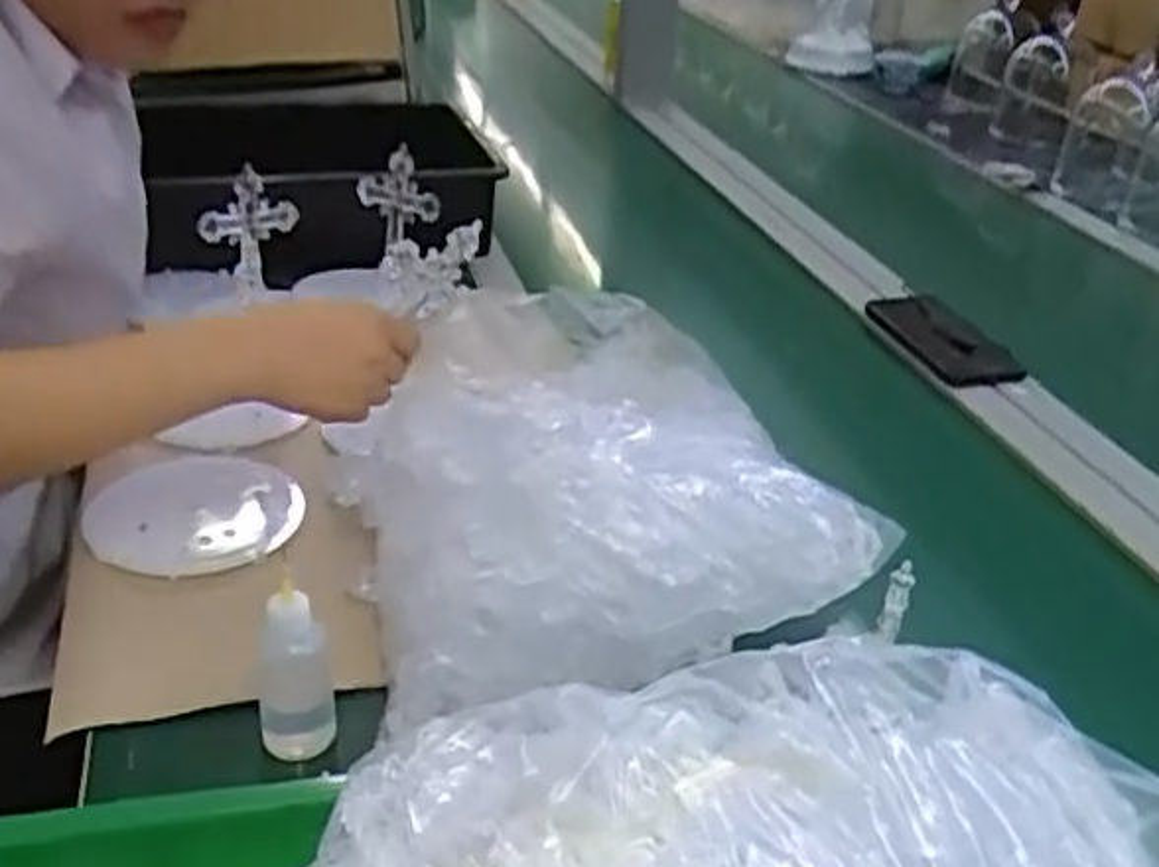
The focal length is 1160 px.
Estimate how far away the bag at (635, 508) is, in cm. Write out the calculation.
Edges: (371, 521), (895, 525)
Physical size: about 27.8 cm
Size in pixels = sqrt((895 - 371)^2 + (525 - 521)^2) = 524 px
Depth = focal length * physical size / size in pixels = 1160 * 27.8 / 524 = 61.5 cm
